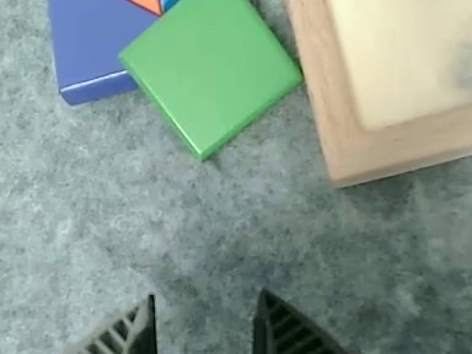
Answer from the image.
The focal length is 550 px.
Grasp planning: width of the green square at (x=209, y=62)? -> Approximately 3.4 cm.
how far the green square at (x=209, y=62) from the blue triangle at (x=95, y=23) -> Approximately 4.1 cm.
